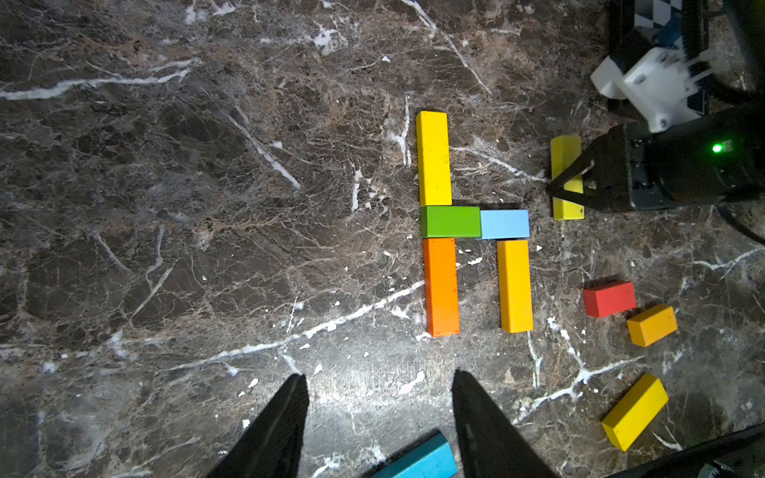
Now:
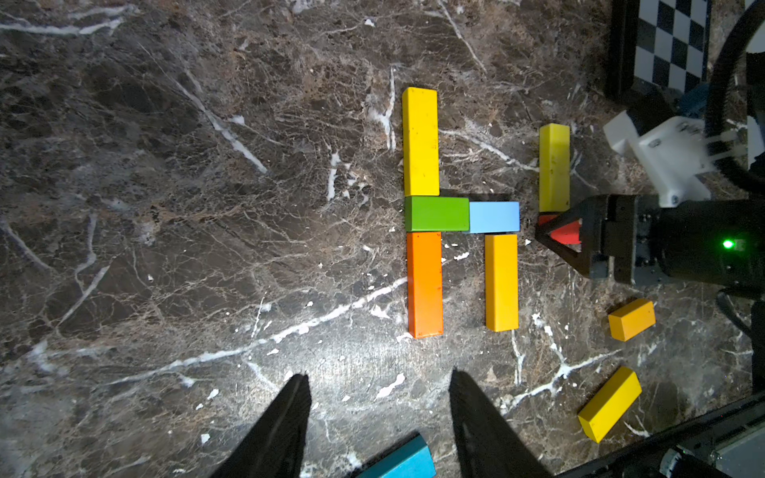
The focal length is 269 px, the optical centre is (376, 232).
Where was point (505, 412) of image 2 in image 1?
[524, 415]
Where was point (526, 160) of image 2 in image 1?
[533, 172]
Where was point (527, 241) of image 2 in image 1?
[539, 247]
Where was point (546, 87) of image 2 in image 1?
[549, 105]
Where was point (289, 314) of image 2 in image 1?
[319, 313]
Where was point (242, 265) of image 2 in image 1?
[279, 268]
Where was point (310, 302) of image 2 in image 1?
[337, 302]
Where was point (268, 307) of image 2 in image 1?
[301, 306]
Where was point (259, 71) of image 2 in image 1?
[294, 104]
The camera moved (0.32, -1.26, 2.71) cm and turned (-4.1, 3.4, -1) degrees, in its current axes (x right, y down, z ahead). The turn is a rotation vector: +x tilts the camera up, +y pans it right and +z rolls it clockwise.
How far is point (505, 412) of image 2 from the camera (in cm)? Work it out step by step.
Match in image 1: (524, 415)
Lens distortion: small, but non-square pixels can throw off triangulation
Depth by eye: about 28.7 cm
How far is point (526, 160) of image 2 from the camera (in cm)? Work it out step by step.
Match in image 1: (533, 172)
Lens distortion: small
Without the rotation = (533, 172) rotated by (4.1, -3.4, 1) degrees = (516, 156)
Parallax in x = 516 - 526 = -10 px
Pixels from centre = 516 - 376 = 140 px
Depth = (focal length * move right - pixels from centre * move ahead) / parallax = (269 * 0.32 - 140 * 2.71) / (-10) = (86.08 - 379.4) / (-10) = -293.32 / (-10) = 29.3 cm
